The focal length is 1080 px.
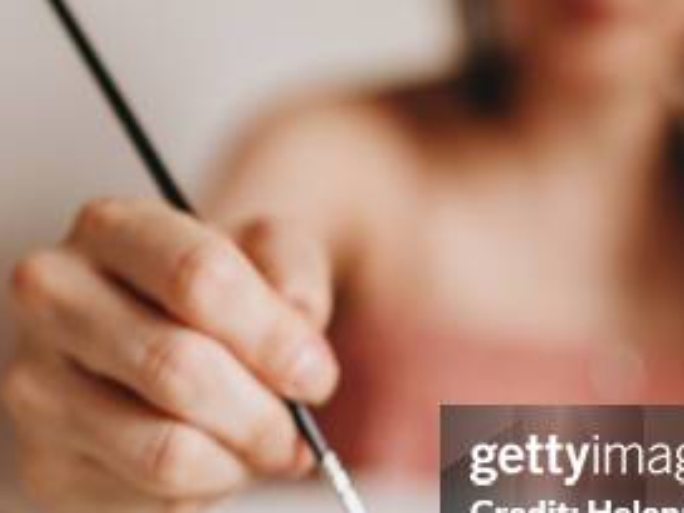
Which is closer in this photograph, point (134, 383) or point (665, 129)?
point (134, 383)

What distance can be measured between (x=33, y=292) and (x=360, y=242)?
392 millimetres

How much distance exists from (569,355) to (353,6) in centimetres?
28

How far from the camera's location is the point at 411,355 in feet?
2.37

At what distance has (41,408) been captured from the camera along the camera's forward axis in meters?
0.38

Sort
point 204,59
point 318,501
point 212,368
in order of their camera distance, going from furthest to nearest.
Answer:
point 204,59 → point 318,501 → point 212,368

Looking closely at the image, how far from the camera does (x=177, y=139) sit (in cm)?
72

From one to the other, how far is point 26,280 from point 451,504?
16cm

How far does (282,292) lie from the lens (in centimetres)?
36

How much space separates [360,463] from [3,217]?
11.1 inches

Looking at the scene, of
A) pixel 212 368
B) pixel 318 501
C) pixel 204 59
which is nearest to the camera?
pixel 212 368

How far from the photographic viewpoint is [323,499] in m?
0.60

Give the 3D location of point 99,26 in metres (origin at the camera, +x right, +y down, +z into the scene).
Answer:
(-0.16, -0.15, 0.71)

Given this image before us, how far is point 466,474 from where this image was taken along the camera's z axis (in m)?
0.35

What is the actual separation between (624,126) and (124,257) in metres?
0.53

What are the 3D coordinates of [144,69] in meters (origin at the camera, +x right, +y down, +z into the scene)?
(-0.13, -0.12, 0.71)

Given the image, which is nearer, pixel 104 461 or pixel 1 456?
pixel 104 461

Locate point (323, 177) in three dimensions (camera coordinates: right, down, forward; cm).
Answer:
(-1, -5, 72)

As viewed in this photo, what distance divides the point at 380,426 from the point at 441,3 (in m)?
0.30

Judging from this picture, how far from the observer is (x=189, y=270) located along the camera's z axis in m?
0.33

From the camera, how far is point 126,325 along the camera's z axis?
0.35m

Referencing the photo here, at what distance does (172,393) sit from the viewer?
335 mm
